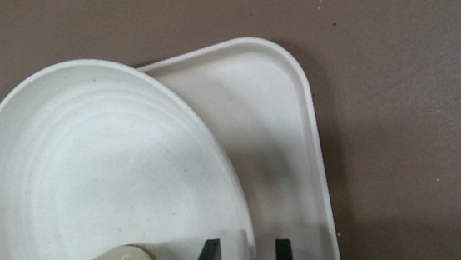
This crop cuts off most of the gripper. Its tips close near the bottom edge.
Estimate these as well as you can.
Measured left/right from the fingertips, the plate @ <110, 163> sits 9 cm to the left.
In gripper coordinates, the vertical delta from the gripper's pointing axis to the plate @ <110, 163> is 4 cm up.
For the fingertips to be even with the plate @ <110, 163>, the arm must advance 4 cm.
